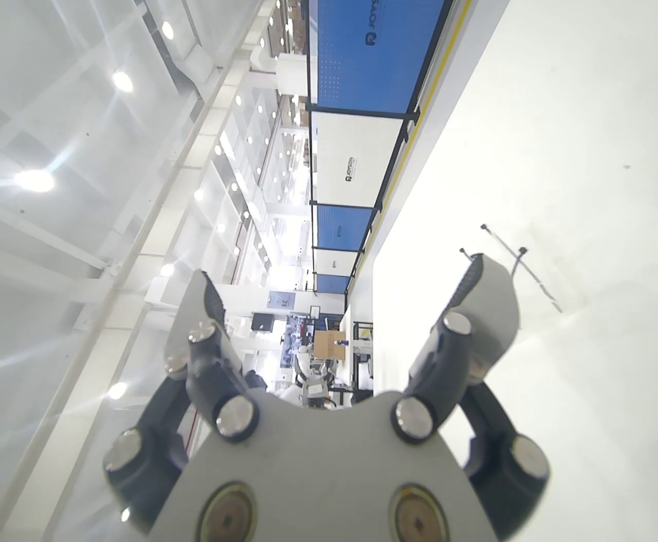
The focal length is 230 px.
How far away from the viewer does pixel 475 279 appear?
0.09 m

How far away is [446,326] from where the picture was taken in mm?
76

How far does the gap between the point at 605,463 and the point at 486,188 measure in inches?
11.34

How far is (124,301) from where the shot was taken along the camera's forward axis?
272.2 cm

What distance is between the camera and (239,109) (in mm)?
4231

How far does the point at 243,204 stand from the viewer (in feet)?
16.43

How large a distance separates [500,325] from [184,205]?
13.047 feet

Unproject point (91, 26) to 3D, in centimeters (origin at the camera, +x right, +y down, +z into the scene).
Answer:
(-256.2, -230.3, 225.9)

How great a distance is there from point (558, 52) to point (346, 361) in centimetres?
208.0

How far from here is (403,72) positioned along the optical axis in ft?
5.48

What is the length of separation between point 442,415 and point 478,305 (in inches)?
1.56

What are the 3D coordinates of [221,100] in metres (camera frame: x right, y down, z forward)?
(-2.044, -2.553, 3.794)

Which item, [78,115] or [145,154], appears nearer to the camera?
[78,115]

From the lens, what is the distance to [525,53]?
0.27 meters

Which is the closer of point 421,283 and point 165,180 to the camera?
point 421,283

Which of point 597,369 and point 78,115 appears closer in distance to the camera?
point 597,369

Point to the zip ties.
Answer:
(522,251)

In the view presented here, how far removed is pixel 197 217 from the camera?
383.2cm
